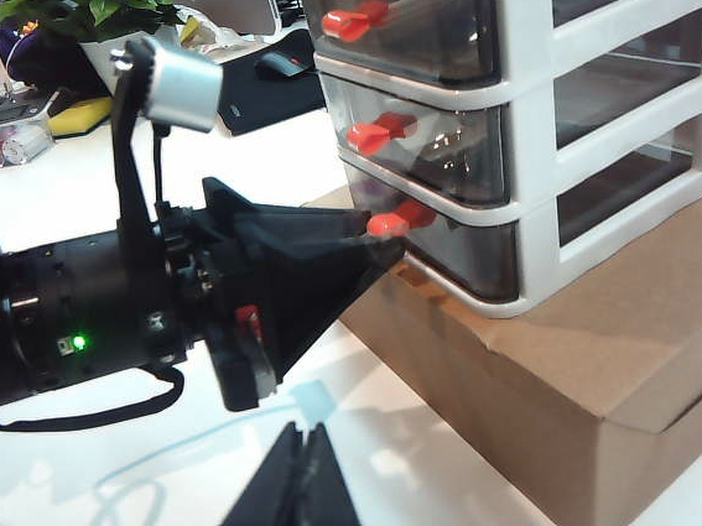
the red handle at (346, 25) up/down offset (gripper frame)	up: 1.2 inches
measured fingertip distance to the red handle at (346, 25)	7.3 inches
